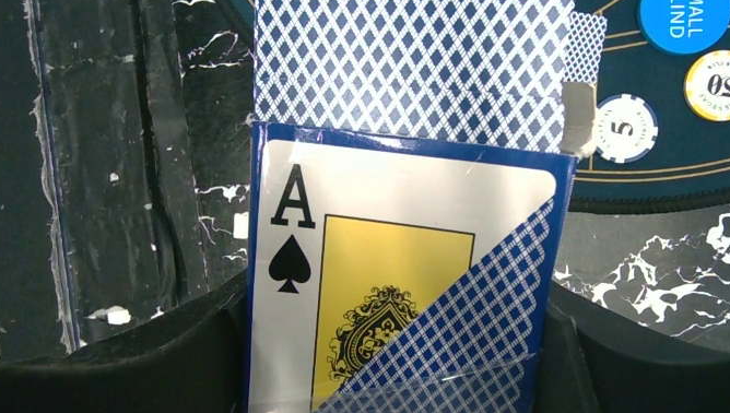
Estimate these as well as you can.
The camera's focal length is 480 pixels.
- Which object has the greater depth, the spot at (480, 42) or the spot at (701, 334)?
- The spot at (701, 334).
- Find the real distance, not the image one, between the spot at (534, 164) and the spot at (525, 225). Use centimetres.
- 1.2 cm.
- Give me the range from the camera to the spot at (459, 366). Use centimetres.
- 9.7 cm.
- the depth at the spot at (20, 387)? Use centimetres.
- 4.7 cm.
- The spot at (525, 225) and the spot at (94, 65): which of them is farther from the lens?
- The spot at (94, 65).
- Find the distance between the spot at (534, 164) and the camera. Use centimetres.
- 8.9 cm.
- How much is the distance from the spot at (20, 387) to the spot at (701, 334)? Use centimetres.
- 32.7 cm.
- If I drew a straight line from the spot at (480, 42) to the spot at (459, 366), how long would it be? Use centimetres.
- 6.5 cm.
